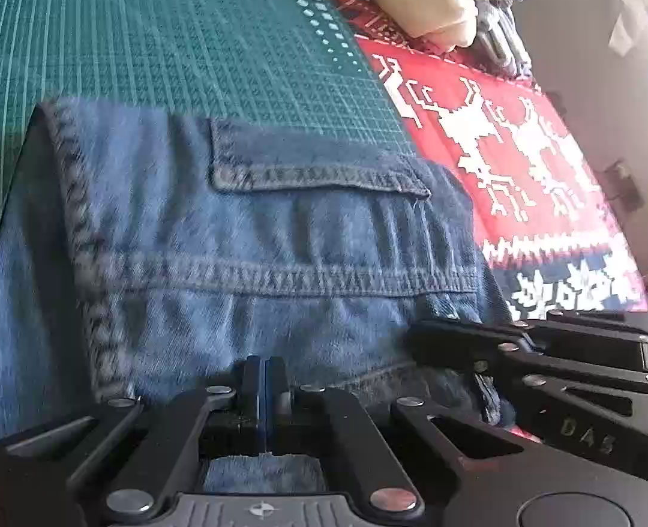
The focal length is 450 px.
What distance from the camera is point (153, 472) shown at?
0.063 metres

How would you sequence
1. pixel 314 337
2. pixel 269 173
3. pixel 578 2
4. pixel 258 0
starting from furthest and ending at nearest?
pixel 578 2
pixel 258 0
pixel 269 173
pixel 314 337

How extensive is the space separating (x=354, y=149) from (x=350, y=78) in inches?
4.39

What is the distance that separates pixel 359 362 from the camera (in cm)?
18.2

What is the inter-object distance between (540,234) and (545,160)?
128mm

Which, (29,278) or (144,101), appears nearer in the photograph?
(29,278)

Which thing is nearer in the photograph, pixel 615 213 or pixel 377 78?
pixel 377 78

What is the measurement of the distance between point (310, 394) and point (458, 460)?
0.152ft

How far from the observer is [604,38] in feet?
3.845

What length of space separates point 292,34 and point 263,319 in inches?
9.55

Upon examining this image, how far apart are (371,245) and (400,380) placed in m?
0.064

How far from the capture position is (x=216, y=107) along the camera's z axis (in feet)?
0.786

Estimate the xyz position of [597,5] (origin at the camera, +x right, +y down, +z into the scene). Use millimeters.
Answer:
(994, -880, 1142)

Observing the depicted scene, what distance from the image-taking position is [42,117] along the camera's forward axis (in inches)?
6.15

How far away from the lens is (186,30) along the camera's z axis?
0.846 ft

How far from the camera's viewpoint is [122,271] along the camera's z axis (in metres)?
0.144

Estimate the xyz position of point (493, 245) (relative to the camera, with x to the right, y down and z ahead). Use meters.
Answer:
(0.126, -0.013, 0.313)

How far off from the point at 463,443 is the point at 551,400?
0.069 meters

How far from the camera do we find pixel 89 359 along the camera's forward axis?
13.2 centimetres

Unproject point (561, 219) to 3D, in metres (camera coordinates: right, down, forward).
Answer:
(0.236, -0.042, 0.393)

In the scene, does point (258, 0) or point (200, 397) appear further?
point (258, 0)

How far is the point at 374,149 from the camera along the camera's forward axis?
246 mm

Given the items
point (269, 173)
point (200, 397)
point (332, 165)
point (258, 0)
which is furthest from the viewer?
point (258, 0)
